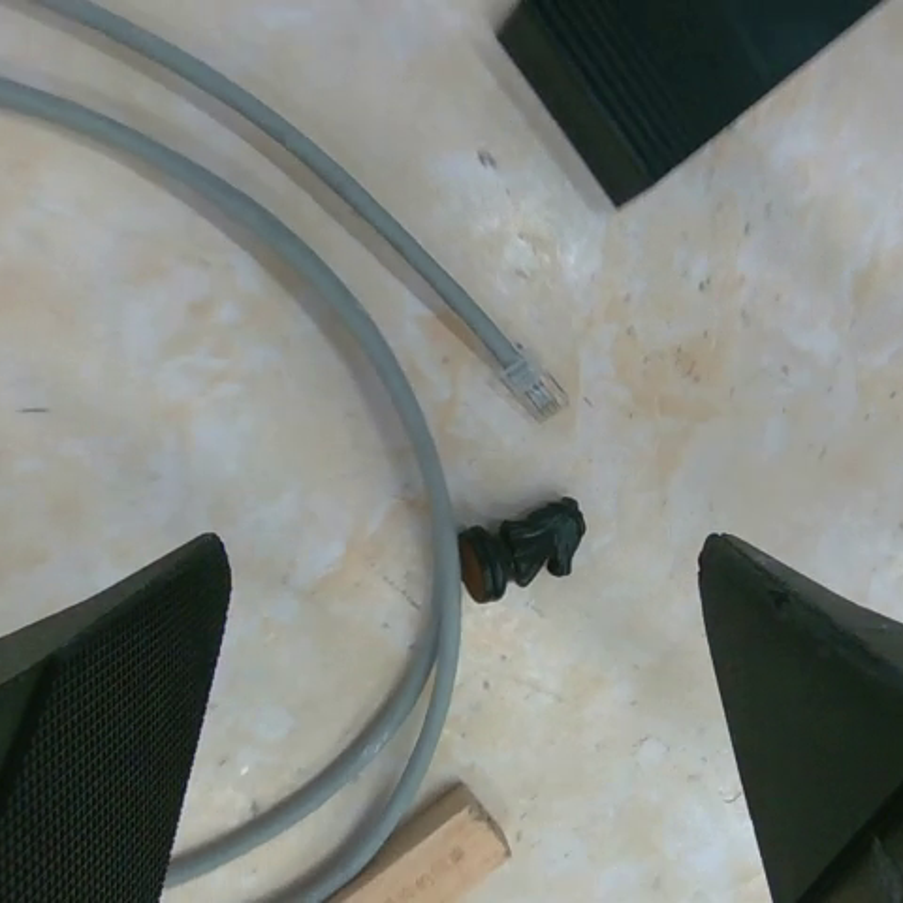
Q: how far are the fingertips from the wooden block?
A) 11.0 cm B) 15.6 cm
B) 15.6 cm
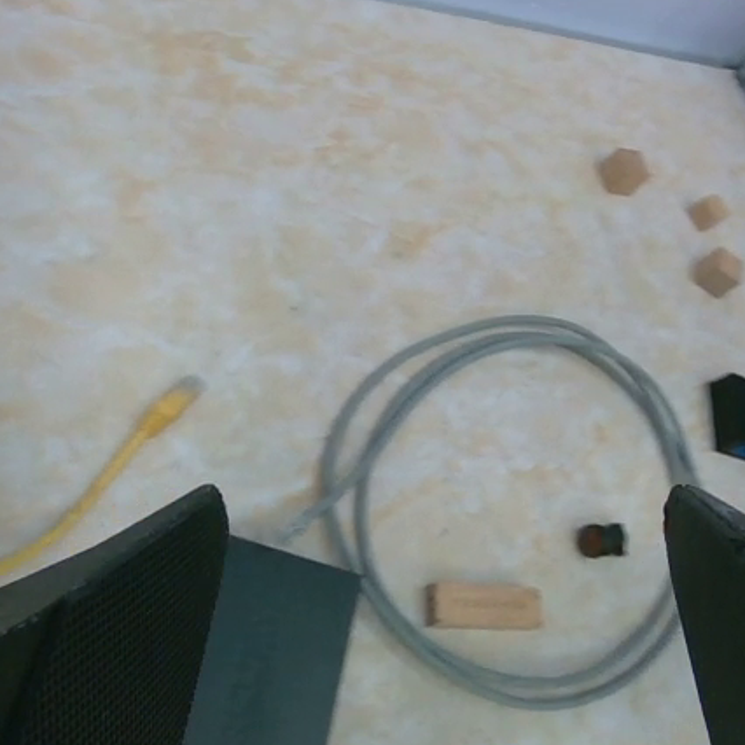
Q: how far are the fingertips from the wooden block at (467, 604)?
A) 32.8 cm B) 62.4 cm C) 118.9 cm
A) 32.8 cm
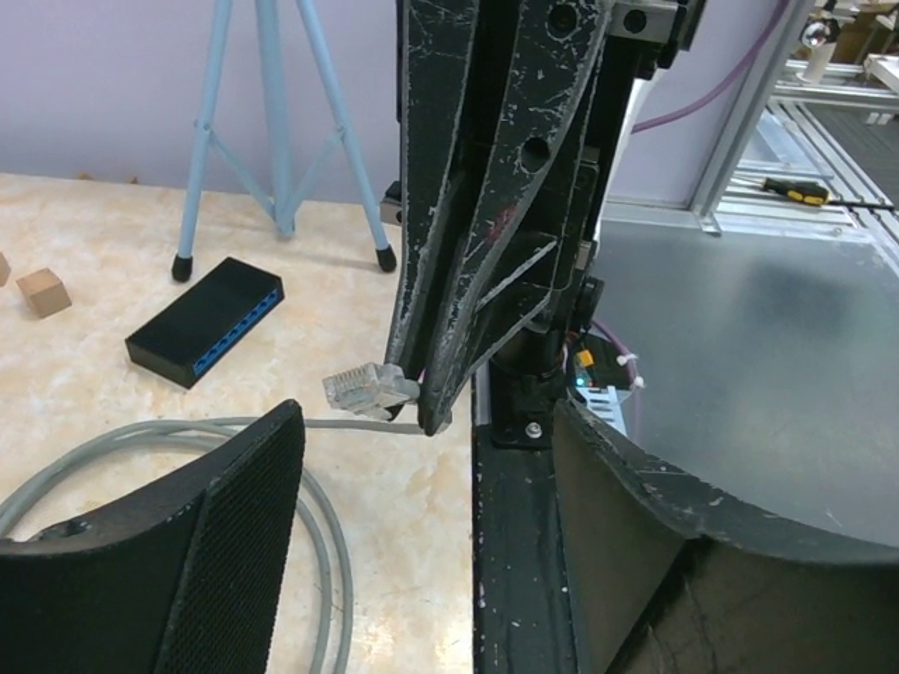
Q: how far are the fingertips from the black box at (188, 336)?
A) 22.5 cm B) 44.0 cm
B) 44.0 cm
